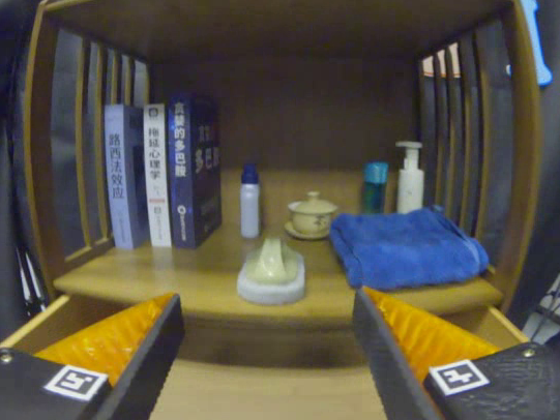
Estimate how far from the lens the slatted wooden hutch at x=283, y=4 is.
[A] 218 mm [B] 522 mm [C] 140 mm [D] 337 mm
D
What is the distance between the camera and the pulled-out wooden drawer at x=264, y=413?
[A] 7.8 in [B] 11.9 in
B
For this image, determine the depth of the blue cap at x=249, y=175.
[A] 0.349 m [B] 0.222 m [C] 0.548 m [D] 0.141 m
C
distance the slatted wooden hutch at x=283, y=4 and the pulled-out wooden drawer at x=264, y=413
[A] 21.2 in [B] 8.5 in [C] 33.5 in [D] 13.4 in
A
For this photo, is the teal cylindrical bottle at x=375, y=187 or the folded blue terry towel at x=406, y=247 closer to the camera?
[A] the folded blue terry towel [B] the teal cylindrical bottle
A
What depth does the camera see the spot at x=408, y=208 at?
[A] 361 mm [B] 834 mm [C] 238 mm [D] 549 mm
D
